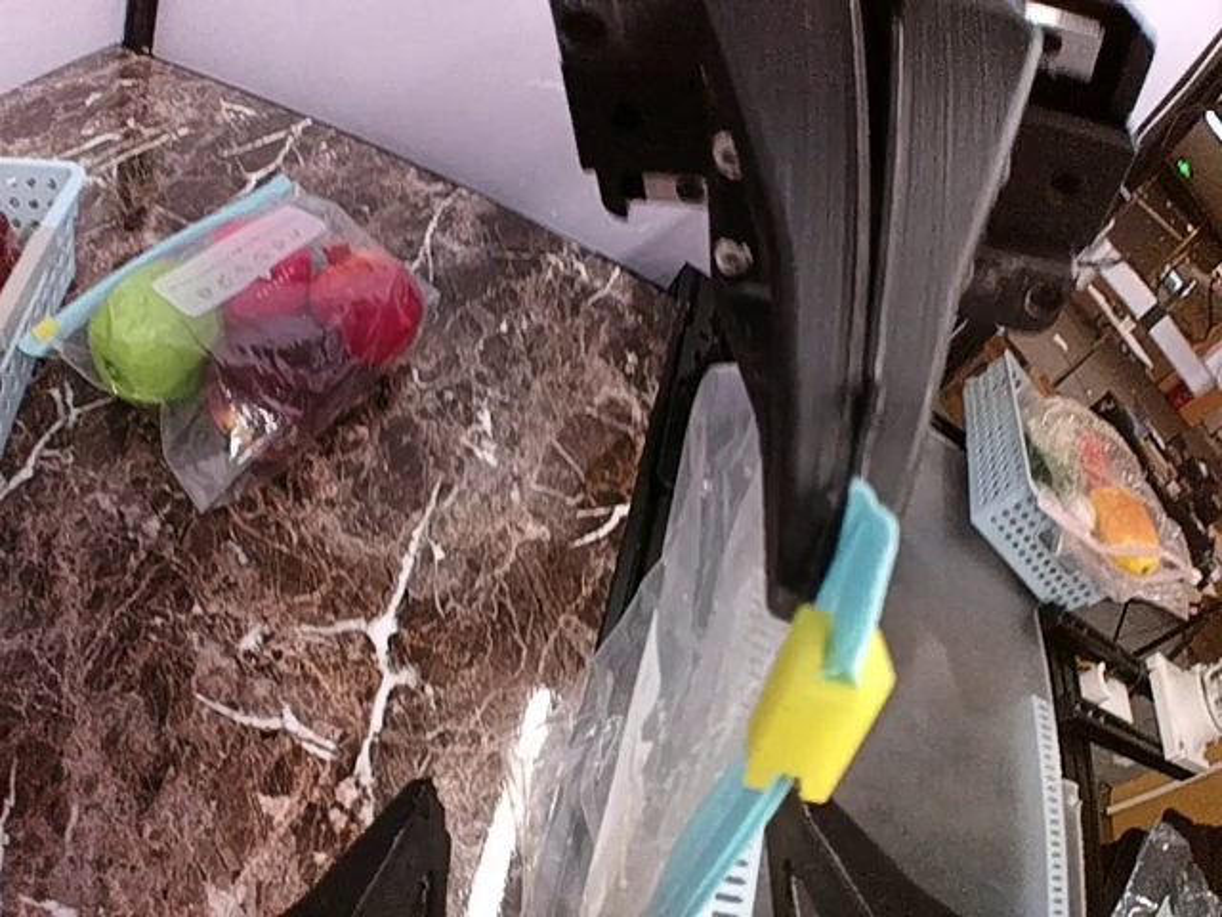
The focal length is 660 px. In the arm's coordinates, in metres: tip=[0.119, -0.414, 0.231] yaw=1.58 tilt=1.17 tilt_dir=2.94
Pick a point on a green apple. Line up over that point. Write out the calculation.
Green apple: pixel (149, 348)
Spot straight below the gripper: (610, 808)
Error right in the picture: about -0.171 m
Error up in the picture: about 0.196 m
Picture right, in the arm's axes = (cos(yaw), sin(yaw)) = (cos(1.58), sin(1.58)) = (-0.009, 1.000)
Picture up, in the arm's axes = (-sin(yaw), cos(yaw)) = (-1.000, -0.009)
Move = error right * picture right + error up * picture up = -0.171 * (-0.009, 1.000) + 0.196 * (-1.000, -0.009) = (-0.194, -0.173) m
Target = tip + move = (0.119, -0.414) + (-0.194, -0.173) = (-0.075, -0.587) m
Distance to move = sqrt((-0.194)^2 + (-0.173)^2) = 0.260 m
Lined up already (within 0.02 m)? 0.260 >= 0.02, so no
